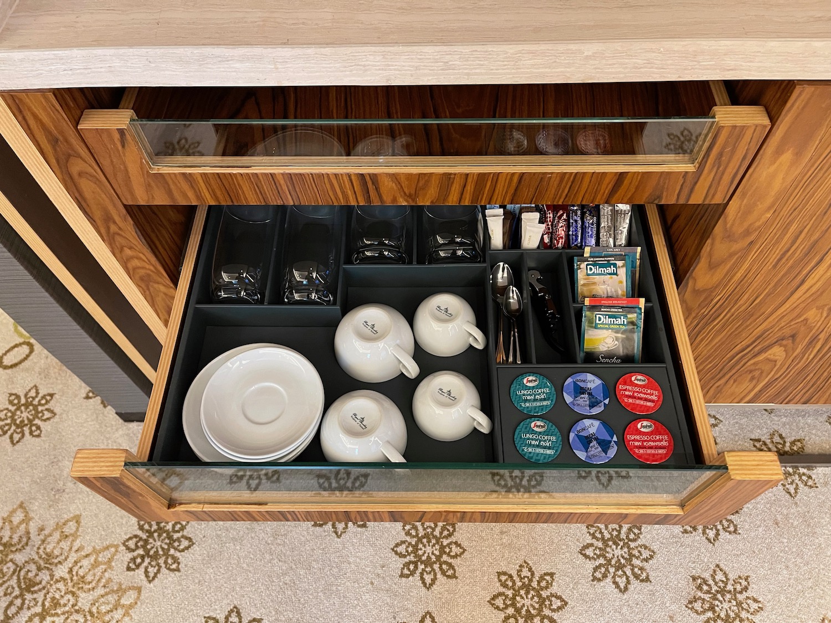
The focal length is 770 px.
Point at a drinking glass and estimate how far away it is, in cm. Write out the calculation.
Pixel: (242, 253)
Edges: (234, 302), (252, 206)
Size in the image = sqrt((252 - 234)^2 + (302 - 206)^2) = 98 px
Actual size ≈ 10.5 cm
Depth = focal length * actual size / size in the image = 770 * 10.5 / 98 = 82.5 cm
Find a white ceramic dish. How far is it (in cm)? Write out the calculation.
Pixel: (262, 403)
Edges: (205, 433), (317, 374)
Size in the image = sqrt((317 - 205)^2 + (433 - 374)^2) = 127 px
Actual size ≈ 12.8 cm
Depth = focal length * actual size / size in the image = 770 * 12.8 / 127 = 77.6 cm
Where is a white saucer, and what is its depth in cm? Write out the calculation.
Pixel: (195, 407)
Edges: (212, 462), (224, 352)
Size in the image = sqrt((224 - 212)^2 + (462 - 352)^2) = 111 px
Actual size ≈ 10.7 cm
Depth = focal length * actual size / size in the image = 770 * 10.7 / 111 = 74.2 cm
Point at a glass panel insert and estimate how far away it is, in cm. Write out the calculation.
Pixel: (428, 483)
Edges: (129, 471), (711, 483)
Size in the image = sqrt((711 - 129)^2 + (483 - 471)^2) = 582 px
Actual size ≈ 51.5 cm
Depth = focal length * actual size / size in the image = 770 * 51.5 / 582 = 68.1 cm
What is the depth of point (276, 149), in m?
0.66
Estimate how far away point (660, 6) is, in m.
0.57
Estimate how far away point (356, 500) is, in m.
0.72
